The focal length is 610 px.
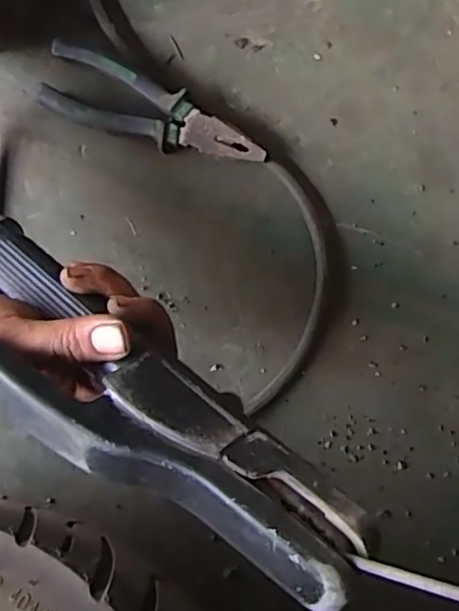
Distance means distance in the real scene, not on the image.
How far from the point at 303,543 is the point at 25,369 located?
137 millimetres

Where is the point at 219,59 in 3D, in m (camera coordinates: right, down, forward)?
(-0.007, -0.192, 0.479)

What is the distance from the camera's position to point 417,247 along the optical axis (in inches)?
17.69

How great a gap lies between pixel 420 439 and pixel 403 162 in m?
0.204

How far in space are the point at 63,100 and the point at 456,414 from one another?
362mm

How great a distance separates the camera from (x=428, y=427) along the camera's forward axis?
0.424m

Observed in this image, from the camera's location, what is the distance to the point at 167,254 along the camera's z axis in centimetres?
44.8

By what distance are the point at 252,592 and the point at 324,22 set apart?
16.72 inches

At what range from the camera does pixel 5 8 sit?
443mm

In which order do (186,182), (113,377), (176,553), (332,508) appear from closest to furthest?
1. (332,508)
2. (113,377)
3. (176,553)
4. (186,182)

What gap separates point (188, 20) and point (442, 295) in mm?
290

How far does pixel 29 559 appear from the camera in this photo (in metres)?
0.296

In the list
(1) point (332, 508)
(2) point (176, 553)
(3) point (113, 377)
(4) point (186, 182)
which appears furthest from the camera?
(4) point (186, 182)

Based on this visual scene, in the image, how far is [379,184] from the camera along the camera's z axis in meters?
0.459

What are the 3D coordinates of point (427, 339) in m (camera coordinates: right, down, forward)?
(0.141, 0.025, 0.437)

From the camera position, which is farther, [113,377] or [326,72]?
[326,72]

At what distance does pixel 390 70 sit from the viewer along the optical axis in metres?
0.476

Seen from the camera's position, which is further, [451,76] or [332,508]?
[451,76]

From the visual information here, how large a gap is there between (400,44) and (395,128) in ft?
0.234

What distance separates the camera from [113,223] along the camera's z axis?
1.487 ft

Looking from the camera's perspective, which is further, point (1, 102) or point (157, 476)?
point (1, 102)

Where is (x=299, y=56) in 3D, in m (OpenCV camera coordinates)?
(0.055, -0.194, 0.476)

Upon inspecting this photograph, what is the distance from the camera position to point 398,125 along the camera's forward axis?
0.467m
